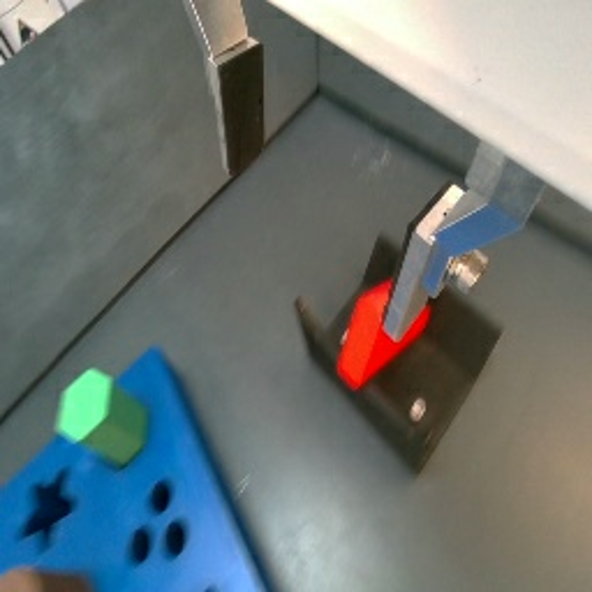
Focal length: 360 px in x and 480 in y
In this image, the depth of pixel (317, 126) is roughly 0.475 m.
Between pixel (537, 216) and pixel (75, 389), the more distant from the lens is pixel (537, 216).
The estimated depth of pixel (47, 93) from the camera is 0.382 m.
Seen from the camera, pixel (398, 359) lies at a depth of 0.316 m.
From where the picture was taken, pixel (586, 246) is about 0.328 m away.
